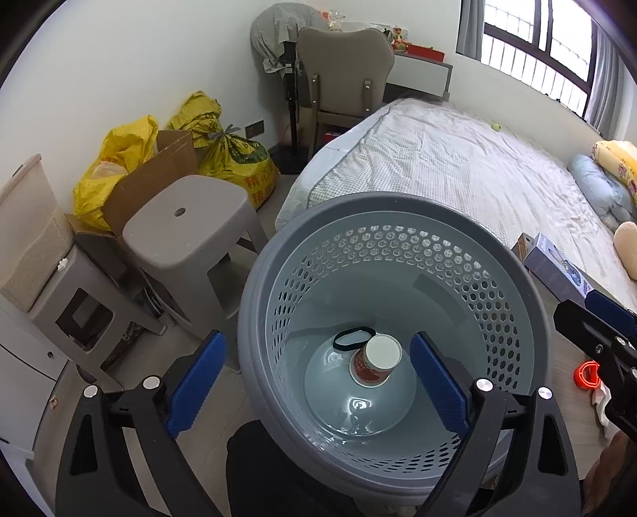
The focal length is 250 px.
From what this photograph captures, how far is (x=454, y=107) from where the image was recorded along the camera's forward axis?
105.6cm

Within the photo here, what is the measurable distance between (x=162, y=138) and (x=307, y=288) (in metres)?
0.948

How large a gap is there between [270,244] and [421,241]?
173 mm

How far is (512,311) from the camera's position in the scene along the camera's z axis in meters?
0.189

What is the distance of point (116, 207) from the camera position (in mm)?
489

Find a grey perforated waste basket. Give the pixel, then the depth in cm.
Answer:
(398,207), 23.7 cm

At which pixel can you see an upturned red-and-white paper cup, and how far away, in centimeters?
[374, 364], 30.4 centimeters

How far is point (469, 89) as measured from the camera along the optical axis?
1046mm

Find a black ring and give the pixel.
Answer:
[352, 338]

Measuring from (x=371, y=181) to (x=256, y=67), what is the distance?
120.9cm

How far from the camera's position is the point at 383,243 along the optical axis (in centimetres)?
27.1

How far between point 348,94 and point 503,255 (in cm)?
111.7

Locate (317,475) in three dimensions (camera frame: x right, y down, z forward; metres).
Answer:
(-0.001, 0.106, 0.090)

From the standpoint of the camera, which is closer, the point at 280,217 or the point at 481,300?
the point at 481,300

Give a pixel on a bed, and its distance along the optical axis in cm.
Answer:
(458, 167), 53.9 cm

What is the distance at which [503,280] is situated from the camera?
203 millimetres

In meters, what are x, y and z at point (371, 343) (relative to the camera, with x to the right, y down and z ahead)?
(0.073, 0.106, 0.322)

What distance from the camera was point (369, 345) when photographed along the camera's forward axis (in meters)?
0.319

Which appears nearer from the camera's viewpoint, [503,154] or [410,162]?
[410,162]

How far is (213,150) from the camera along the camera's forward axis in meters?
0.968

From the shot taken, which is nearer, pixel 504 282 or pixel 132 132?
pixel 504 282
